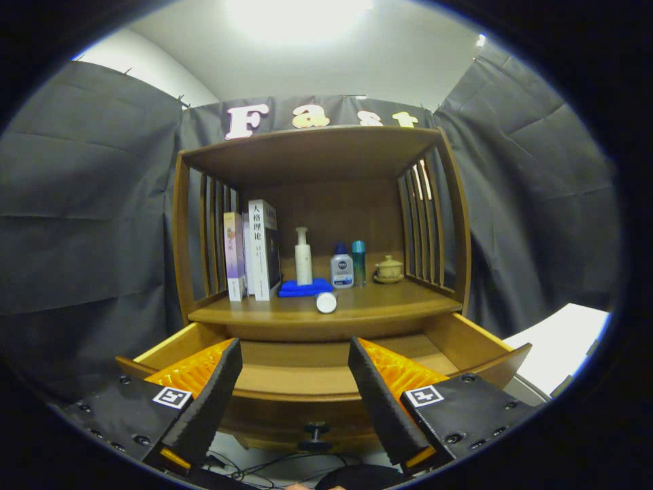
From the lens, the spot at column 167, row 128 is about 33.9 inches away.
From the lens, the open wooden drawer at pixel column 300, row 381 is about 12.1 inches away.
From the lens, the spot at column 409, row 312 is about 14.2 inches away.
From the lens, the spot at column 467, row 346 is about 11.0 inches away.
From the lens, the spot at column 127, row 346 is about 20.0 inches away.
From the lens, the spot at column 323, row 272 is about 27.3 inches away.
